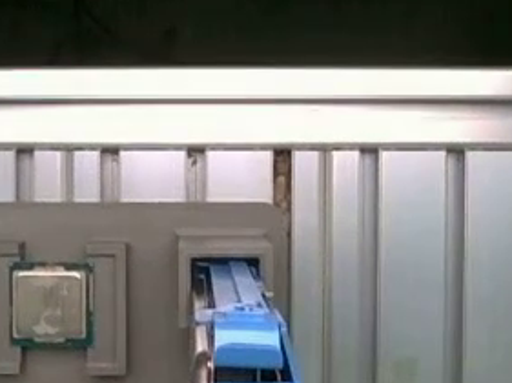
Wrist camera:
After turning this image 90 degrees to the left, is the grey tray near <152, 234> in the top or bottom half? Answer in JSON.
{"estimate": "bottom"}
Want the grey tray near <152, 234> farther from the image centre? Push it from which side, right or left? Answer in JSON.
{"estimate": "right"}
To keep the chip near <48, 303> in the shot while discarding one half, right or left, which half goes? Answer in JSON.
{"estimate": "right"}
